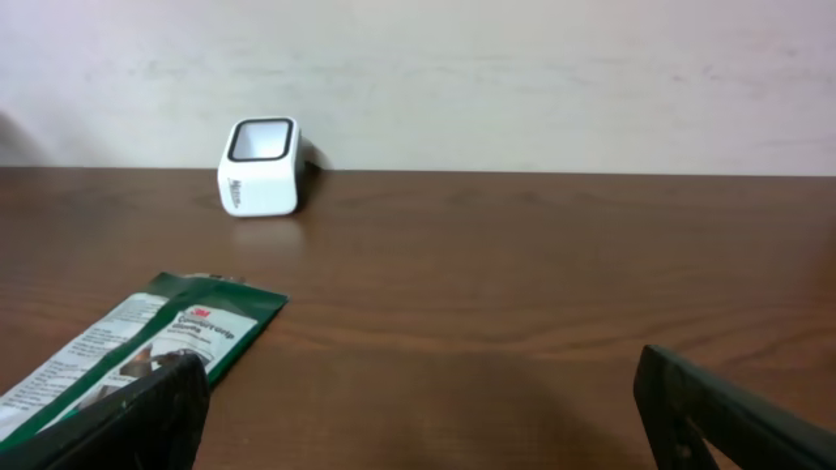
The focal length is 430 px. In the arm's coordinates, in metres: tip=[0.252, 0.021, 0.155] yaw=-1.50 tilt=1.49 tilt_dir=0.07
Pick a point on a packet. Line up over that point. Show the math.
Packet: at (201, 315)
Spot straight below the gripper: below the image
Offset right in the image ≈ -0.172 m
Offset up in the image ≈ 0.190 m
Image right, in the arm's axes = (cos(yaw), sin(yaw)) = (cos(-1.50), sin(-1.50)) = (0.071, -0.997)
Image up, in the arm's axes = (-sin(yaw), cos(yaw)) = (0.997, 0.071)
Move = offset right · image right + offset up · image up = -0.172 · (0.071, -0.997) + 0.190 · (0.997, 0.071) = (0.177, 0.185) m
Goal = tip + move = (0.252, 0.021) + (0.177, 0.185) = (0.429, 0.206) m
Distance to move = √(0.177² + 0.185²) = 0.256 m
Lined up already (within 0.02 m)? 0.256 ≥ 0.02, so no
